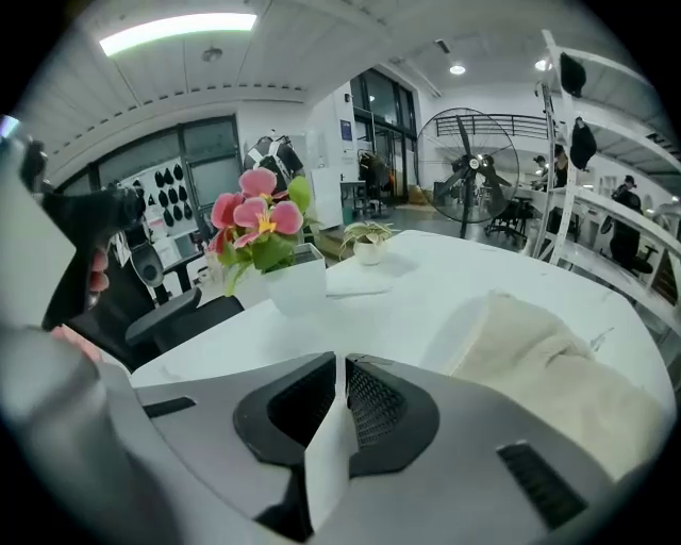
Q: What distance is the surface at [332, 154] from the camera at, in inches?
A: Maybe 104.7 in.
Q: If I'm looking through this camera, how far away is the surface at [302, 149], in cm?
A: Roughly 211.0 cm from the viewpoint.
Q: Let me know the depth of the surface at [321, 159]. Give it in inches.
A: Around 93.6 in.
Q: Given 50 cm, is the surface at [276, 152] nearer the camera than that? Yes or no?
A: no
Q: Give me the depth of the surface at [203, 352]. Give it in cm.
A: It's roughly 13.8 cm from the lens.
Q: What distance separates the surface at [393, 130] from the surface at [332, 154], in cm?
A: Best guess: 274.5 cm.
